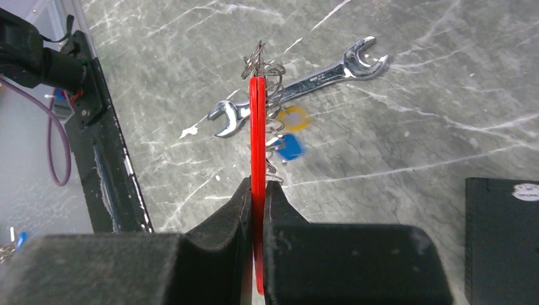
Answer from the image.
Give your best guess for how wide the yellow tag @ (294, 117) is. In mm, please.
About 34 mm.
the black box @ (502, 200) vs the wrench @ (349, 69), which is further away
The more distant is the wrench.
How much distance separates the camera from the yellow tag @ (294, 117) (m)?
Somewhere near 0.319 m.
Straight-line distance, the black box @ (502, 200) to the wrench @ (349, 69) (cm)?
They're about 17.7 cm apart.
